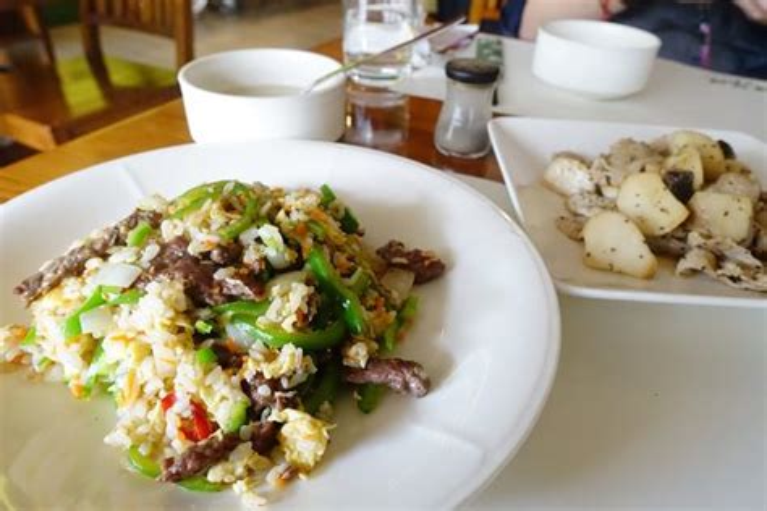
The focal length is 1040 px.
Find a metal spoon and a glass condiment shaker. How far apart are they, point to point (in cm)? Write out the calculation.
Metal spoon: at (384, 52), depth ≈ 76.4 cm
Glass condiment shaker: at (466, 109), depth ≈ 72.4 cm
Offset in the image plane ≈ 7.4 cm
Depth offset = 76.4 − 72.4 = 4.0 cm
Distance = √(offset in the image plane² + depth offset²) = √(7.4² + 4.0²) = 8.4 cm
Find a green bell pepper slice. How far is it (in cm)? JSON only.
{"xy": [290, 337], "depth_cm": 48.8}
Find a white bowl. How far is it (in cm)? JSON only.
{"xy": [262, 96], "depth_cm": 72.3}
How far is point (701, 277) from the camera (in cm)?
60.1
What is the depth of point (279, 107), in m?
0.649
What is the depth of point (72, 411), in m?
0.488
